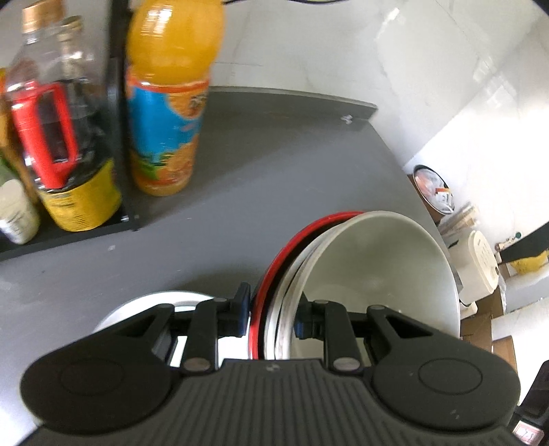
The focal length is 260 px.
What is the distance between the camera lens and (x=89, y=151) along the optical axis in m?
0.174

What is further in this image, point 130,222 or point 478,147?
point 478,147

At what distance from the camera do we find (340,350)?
0.217 feet

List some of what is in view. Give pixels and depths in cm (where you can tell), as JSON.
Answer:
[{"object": "white plate", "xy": [150, 303]}, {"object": "grey counter", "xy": [275, 165], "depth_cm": 41.2}]

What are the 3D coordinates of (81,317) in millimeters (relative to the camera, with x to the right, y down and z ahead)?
(-212, 100, 211)

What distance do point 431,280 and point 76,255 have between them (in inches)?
14.39

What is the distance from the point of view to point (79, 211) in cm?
20.0

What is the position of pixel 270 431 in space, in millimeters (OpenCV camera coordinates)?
(0, 39, 38)

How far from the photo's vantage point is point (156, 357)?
0.058m

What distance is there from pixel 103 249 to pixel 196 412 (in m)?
0.284

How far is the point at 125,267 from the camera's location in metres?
0.258

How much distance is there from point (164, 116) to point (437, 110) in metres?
0.943

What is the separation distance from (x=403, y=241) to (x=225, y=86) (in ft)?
1.263

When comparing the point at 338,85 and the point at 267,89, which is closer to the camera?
the point at 267,89

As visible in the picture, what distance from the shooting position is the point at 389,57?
43.8cm

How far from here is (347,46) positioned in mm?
388

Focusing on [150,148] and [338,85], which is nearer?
[150,148]

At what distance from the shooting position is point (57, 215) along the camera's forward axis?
0.193m
